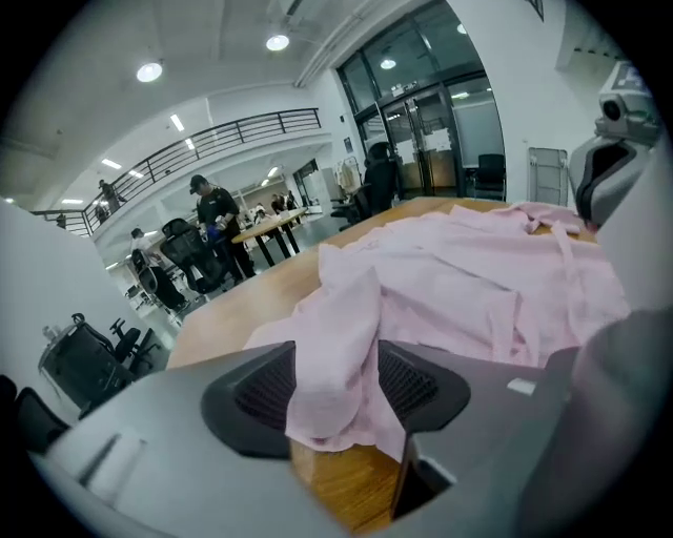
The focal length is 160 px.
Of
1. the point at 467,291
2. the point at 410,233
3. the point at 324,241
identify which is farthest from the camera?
the point at 324,241

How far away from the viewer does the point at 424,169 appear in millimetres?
3100

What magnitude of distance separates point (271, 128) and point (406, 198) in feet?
14.499

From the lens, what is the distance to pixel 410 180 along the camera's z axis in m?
3.538

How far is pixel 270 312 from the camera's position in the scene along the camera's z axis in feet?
0.861

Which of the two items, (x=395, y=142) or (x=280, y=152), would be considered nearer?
(x=395, y=142)

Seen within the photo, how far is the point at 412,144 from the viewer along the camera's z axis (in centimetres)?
294.6

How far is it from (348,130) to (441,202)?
16.075 ft

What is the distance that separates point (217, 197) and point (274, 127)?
3986 mm

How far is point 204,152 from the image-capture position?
2946mm

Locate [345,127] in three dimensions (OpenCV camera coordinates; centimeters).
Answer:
(32.4, -405.0, 375.9)

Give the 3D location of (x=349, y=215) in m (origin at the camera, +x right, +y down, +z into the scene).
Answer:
(0.141, -0.462, 1.419)

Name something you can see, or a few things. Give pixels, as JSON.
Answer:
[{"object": "glass wall", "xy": [443, 106]}]

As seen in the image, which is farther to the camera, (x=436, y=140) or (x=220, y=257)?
(x=436, y=140)

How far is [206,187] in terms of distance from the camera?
4.696ft

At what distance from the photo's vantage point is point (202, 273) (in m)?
1.348

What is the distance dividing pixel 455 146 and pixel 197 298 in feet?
19.369

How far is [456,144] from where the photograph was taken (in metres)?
2.210
